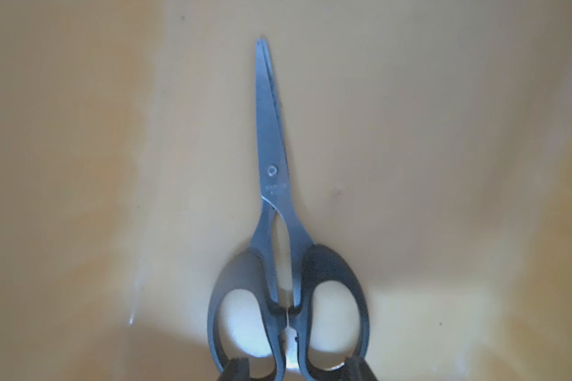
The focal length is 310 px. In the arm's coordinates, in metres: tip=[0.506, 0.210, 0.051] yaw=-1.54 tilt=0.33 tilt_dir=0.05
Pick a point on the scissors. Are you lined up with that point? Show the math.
Scissors: pixel (316, 263)
Spot straight below the gripper: (297, 322)
Offset right in the image ≈ 0.007 m
Offset up in the image ≈ 0.023 m
Image right, in the arm's axes = (cos(yaw), sin(yaw)) = (cos(-1.54), sin(-1.54)) = (0.031, -1.000)
Image up, in the arm's axes = (-sin(yaw), cos(yaw)) = (1.000, 0.031)
Move = offset right * image right + offset up * image up = 0.007 * (0.031, -1.000) + 0.023 * (1.000, 0.031) = (0.023, -0.006) m
New position = tip + move = (0.506, 0.210) + (0.023, -0.006) = (0.529, 0.204) m
Distance to move = sqrt(0.023^2 + (-0.006)^2) = 0.024 m
Lined up (within 0.02 m)? 0.024 >= 0.02, so no
